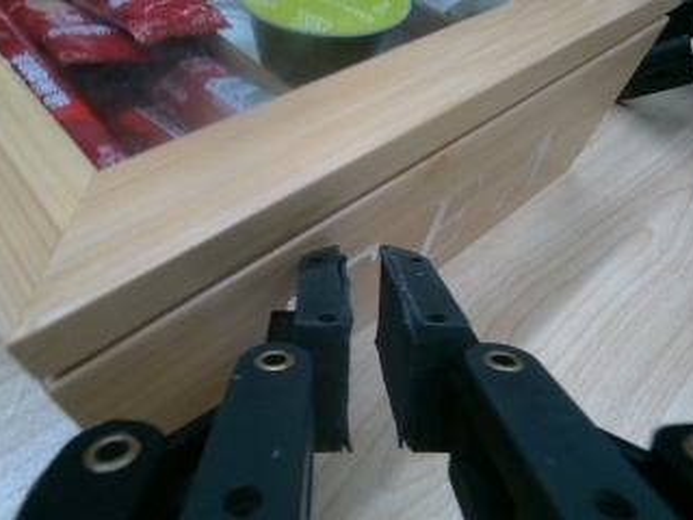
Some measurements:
The point at (x=204, y=44) sits 0.13 m from the camera.
The point at (x=68, y=178) appears at a camera distance of 0.08 m.
The depth of the point at (x=419, y=276) is 0.09 m.
The direct distance between the point at (x=92, y=59) and the point at (x=68, y=178) works out to 0.06 m.
Of the point at (x=172, y=232) and the point at (x=92, y=59), nearest the camera position is the point at (x=172, y=232).
The estimated depth of the point at (x=395, y=154) from the camera is 0.10 m.
Along the camera's viewing axis, the point at (x=120, y=250) is 0.07 m out.
